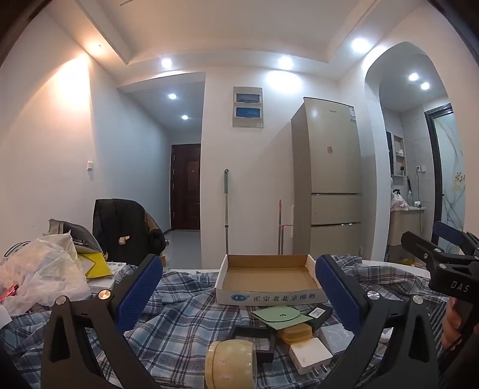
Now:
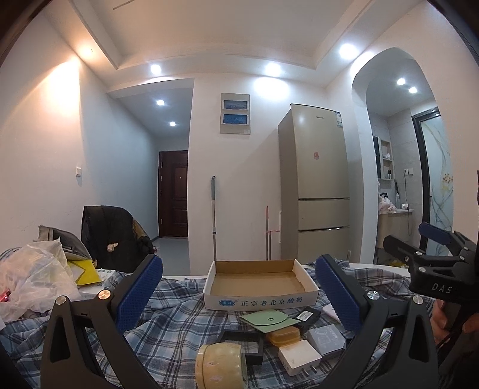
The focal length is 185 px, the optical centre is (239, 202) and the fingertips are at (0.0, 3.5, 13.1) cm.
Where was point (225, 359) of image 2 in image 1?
[236, 357]
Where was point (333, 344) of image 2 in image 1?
[344, 343]
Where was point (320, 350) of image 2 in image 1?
[331, 348]
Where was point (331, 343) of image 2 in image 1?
[342, 341]
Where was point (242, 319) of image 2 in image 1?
[254, 314]
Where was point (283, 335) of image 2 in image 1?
[295, 332]
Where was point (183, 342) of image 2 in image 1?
[192, 337]
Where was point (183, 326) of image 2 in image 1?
[194, 321]
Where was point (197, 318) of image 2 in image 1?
[208, 313]
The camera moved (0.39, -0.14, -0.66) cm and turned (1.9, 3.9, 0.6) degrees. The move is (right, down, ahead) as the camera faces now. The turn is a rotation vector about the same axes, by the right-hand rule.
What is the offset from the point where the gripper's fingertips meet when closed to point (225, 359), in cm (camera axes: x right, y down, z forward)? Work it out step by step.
Same point in image 1: (236, 357)
Lens distortion: too large to triangulate
Depth by eye ≈ 13.3 cm
Right of the camera ≈ -1.4 cm
Down from the camera ≈ 15.7 cm
Offset = (right, down, depth) − fingertips = (-1.4, 15.7, 13.3) − (0.0, 3.5, 13.1) = (-1.4, 12.2, 0.2) cm
Between the fingers? no
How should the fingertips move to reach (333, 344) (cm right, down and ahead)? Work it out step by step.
Same point in image 1: (344, 343)
Lens distortion: too large to triangulate
Depth by eye ≈ 17.7 cm
Right of the camera ≈ 13.5 cm
Down from the camera ≈ 20.4 cm
Offset = (right, down, depth) − fingertips = (13.5, 20.4, 17.7) − (0.0, 3.5, 13.1) = (13.5, 16.9, 4.6) cm
Between the fingers? no
